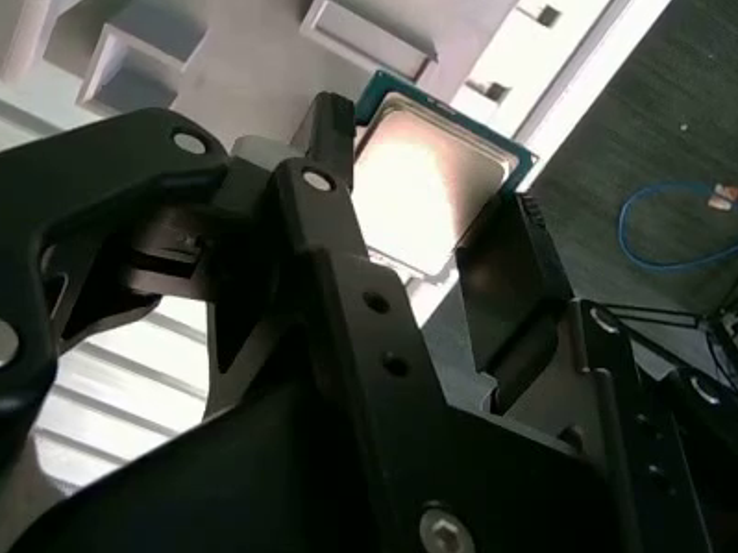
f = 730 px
The distance from the camera to pixel (635,165) is 128.5 centimeters.
The distance from the camera to pixel (378,500) comes out to 6.5 centimeters.
The z-distance from the camera to pixel (555,372) is 11.4 centimeters.
